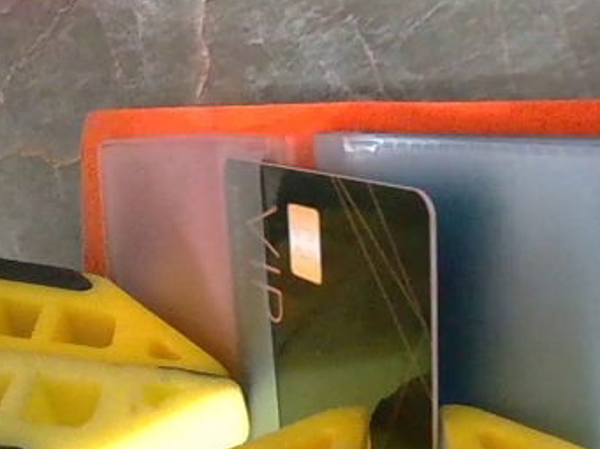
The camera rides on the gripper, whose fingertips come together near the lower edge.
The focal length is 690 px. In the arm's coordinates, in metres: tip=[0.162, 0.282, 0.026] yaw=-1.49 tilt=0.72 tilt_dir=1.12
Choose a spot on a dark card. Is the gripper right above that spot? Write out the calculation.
Dark card: pixel (333, 252)
Spot straight below the gripper: (407, 439)
Offset right in the image ≈ -0.012 m
Offset up in the image ≈ 0.024 m
Image right, in the arm's axes = (cos(yaw), sin(yaw)) = (cos(-1.49), sin(-1.49)) = (0.081, -0.997)
Image up, in the arm's axes = (-sin(yaw), cos(yaw)) = (0.997, 0.081)
Move = offset right · image right + offset up · image up = -0.012 · (0.081, -0.997) + 0.024 · (0.997, 0.081) = (0.023, 0.014) m
Target = tip + move = (0.162, 0.282) + (0.023, 0.014) = (0.185, 0.296) m
Length of the move = √(0.023² + 0.014²) = 0.027 m
Lined up (within 0.02 m)? 0.027 ≥ 0.02, so no
